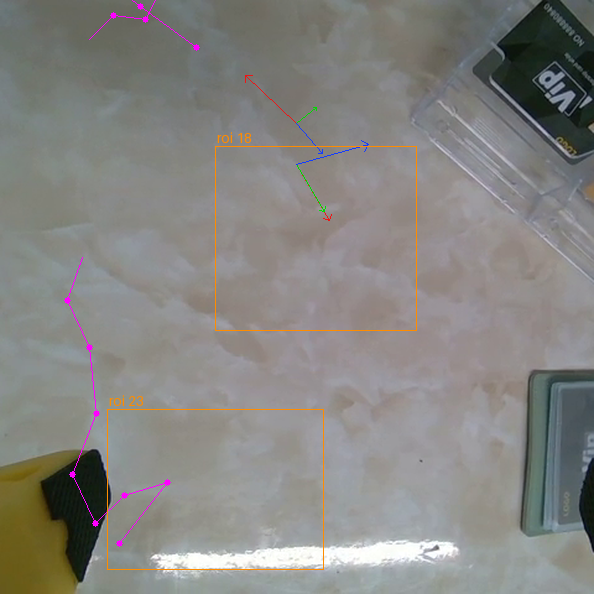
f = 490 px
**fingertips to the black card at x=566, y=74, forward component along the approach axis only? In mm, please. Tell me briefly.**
That'd be 211 mm.

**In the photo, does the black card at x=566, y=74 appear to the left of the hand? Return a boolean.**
False

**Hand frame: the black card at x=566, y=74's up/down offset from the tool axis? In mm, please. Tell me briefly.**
You need 68 mm up.

